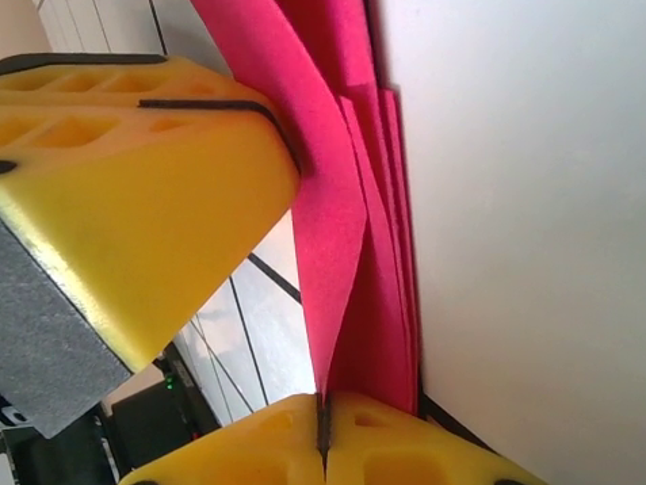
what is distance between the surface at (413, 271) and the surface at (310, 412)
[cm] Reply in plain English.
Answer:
As the crow flies, the surface at (413, 271) to the surface at (310, 412) is 2.7 cm.
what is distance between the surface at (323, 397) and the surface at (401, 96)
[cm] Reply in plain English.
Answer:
As the crow flies, the surface at (323, 397) to the surface at (401, 96) is 4.9 cm.
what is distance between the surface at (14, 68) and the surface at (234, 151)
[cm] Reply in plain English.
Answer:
As the crow flies, the surface at (14, 68) to the surface at (234, 151) is 6.5 cm.
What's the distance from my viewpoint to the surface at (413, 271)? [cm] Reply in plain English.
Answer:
In camera coordinates, the surface at (413, 271) has a depth of 7.4 cm.
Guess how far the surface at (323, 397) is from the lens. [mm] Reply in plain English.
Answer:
The distance from the camera to the surface at (323, 397) is 86 mm.
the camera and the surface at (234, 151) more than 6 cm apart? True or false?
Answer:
true
